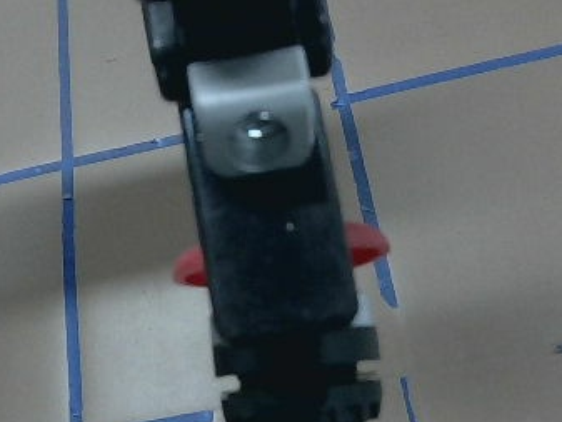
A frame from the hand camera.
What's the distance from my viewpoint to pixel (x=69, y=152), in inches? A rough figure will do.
about 26 inches
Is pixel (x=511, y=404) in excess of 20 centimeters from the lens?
yes
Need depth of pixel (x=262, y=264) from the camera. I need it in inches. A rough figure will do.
about 5 inches
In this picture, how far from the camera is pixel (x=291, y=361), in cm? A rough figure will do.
about 13 centimeters
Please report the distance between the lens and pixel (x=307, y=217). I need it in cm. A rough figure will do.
about 12 centimeters
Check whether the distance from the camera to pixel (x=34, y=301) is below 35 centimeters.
no
